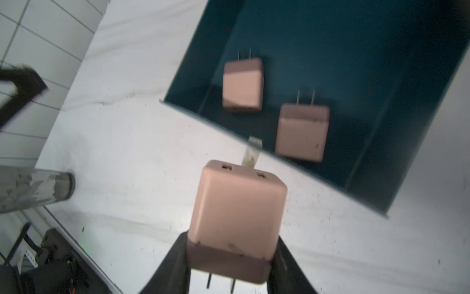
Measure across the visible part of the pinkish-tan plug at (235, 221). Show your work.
Real span ~ 4.2 cm
Edges: (193, 212), (278, 231)
Span in pixels = sqrt((278 - 193)**2 + (231 - 212)**2) = 87 px
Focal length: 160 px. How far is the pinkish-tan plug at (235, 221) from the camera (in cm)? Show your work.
Depth = focal length * real span / span in pixels = 160 * 4.2 / 87 = 7.7 cm
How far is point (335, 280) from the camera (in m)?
0.20
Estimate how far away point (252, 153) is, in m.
0.11
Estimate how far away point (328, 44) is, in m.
0.17
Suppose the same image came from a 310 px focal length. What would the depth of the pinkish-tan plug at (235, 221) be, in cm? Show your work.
Depth = focal length * real span / span in pixels = 310 * 4.2 / 87 = 15.0 cm
